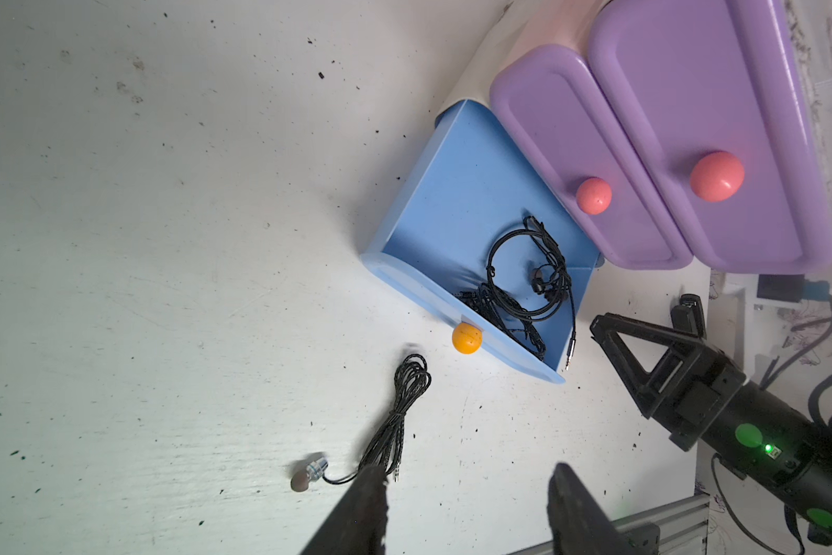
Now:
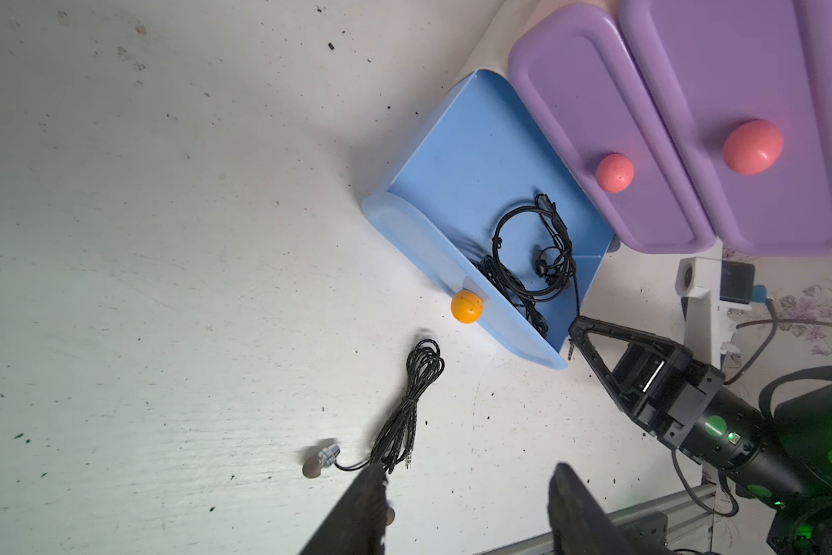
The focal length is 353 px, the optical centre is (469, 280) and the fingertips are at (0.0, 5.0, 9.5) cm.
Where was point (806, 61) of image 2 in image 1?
[758, 102]
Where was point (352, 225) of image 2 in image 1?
[341, 245]
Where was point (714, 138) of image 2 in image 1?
[683, 167]
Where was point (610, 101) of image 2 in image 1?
[586, 131]
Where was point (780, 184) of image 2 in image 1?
[745, 209]
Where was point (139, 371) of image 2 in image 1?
[132, 389]
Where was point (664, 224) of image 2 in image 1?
[644, 242]
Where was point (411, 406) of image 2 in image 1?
[399, 420]
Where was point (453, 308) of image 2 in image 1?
[453, 341]
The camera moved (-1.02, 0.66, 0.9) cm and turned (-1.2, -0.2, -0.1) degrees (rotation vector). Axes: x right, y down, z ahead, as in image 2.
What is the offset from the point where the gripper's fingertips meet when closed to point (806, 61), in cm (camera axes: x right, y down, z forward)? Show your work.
Match in image 1: (758, 102)
Lens distortion: small
Without the rotation = (758, 102) rotated by (1.2, 0.2, 0.1) degrees = (764, 93)
Shift in x = 764 - 806 = -42 px
Pixels from centre = 764 - 469 = 295 px
Depth = (focal length · move right - pixels from centre · move ahead) / shift = (353 · (-1.02) - 295 · 0.9) / (-42) = (-360.06 - 265.5) / (-42) = -625.56 / (-42) = 14.9 cm
Right of the camera ≈ 14.3 cm
Down from the camera ≈ -8.7 cm
Offset = (right, down, depth) - fingertips = (14.3, -8.7, 14.9) - (0.0, 5.0, 9.5) = (14.3, -13.7, 5.4) cm
Is that point where the fingertips would close? no
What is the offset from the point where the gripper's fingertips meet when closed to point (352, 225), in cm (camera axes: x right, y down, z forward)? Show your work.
Match in image 1: (341, 245)
Lens distortion: small, but non-square pixels can throw off triangulation
Estimated depth ≈ 24.7 cm
Right of the camera ≈ -8.2 cm
Down from the camera ≈ -3.6 cm
Offset = (right, down, depth) - fingertips = (-8.2, -3.6, 24.7) - (0.0, 5.0, 9.5) = (-8.2, -8.6, 15.2) cm
Is that point where the fingertips would close? no
